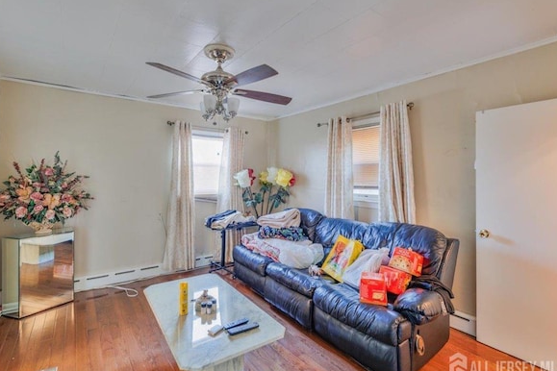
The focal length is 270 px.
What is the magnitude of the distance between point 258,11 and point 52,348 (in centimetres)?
302

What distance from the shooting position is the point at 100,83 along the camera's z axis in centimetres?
298

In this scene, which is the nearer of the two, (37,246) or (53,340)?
(53,340)

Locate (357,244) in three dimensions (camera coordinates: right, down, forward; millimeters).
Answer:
(776, 586, 2712)

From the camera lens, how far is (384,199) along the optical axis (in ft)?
9.99

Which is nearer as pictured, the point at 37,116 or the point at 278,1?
the point at 278,1

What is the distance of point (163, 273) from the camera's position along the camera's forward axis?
376cm

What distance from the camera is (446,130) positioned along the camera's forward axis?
267 cm

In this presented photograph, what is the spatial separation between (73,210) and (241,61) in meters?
2.47

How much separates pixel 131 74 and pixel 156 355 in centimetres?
264

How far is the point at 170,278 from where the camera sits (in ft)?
11.9

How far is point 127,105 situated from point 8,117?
1192mm

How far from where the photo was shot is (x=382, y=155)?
3.05 meters

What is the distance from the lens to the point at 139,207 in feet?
11.8

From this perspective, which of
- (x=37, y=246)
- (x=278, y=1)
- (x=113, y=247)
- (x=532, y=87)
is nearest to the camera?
(x=278, y=1)

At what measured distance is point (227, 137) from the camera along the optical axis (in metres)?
4.27

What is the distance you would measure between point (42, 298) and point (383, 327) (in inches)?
129

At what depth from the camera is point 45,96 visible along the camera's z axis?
2979mm

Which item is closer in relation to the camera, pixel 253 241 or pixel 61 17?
pixel 61 17

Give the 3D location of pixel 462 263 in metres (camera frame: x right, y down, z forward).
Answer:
(1.71, 0.73, 2.59)

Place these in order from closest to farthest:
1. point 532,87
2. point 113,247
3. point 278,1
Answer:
1. point 278,1
2. point 532,87
3. point 113,247

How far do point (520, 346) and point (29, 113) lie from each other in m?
5.14

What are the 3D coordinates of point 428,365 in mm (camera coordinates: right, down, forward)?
(1127, 1361, 2086)
